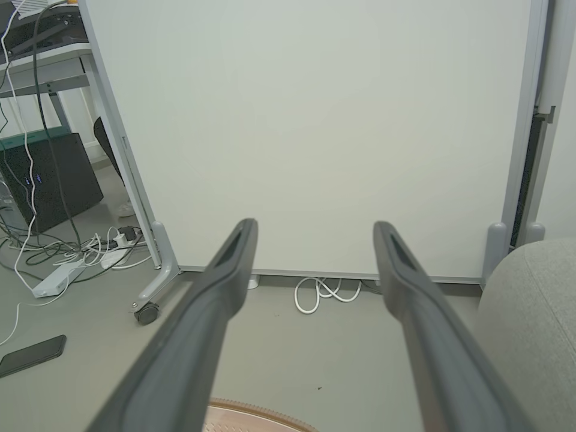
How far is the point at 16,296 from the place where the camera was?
1.174m

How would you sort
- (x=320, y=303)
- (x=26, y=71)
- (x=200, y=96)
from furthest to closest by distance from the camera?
1. (x=26, y=71)
2. (x=320, y=303)
3. (x=200, y=96)

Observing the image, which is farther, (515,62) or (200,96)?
(200,96)

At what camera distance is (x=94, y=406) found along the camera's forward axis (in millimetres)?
665

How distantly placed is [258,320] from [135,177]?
559 mm

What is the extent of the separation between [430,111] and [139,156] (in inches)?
30.69

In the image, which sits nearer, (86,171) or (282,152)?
(282,152)

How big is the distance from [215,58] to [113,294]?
86.8 centimetres

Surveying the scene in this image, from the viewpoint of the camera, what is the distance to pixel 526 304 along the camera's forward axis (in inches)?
13.05

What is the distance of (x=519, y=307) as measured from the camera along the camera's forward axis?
34.1cm

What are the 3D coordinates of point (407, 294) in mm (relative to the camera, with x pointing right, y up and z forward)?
(31, -21, 74)

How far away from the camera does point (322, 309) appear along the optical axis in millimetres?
834

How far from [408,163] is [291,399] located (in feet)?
1.884

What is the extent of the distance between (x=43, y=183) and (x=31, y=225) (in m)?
0.240

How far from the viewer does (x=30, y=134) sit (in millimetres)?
1603

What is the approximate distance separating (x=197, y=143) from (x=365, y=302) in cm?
63.7

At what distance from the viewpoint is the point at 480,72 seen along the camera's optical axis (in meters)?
0.533

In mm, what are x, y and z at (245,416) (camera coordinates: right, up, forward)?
(-66, -308, 456)

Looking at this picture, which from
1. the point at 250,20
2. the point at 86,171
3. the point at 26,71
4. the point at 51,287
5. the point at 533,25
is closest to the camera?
the point at 533,25

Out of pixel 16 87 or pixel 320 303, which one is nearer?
pixel 320 303

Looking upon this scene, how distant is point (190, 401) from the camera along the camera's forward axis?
6.0 cm

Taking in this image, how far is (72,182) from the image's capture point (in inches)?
77.04

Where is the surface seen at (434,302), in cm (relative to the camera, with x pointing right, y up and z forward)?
(3.6, -2.2, 6.9)
